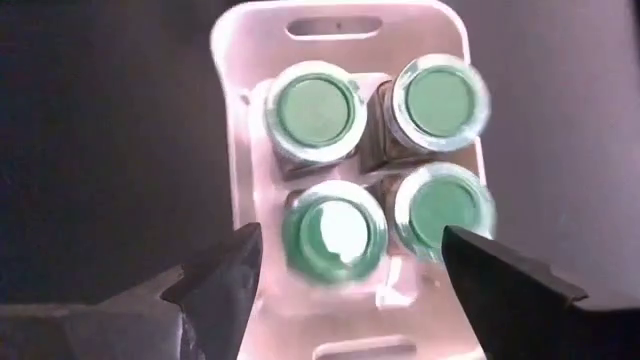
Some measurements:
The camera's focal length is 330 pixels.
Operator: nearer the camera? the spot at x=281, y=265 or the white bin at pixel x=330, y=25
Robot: the white bin at pixel x=330, y=25
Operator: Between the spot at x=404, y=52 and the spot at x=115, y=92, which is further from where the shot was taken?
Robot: the spot at x=115, y=92
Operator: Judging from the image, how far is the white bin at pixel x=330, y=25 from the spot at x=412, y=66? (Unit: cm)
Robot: 7.1 cm
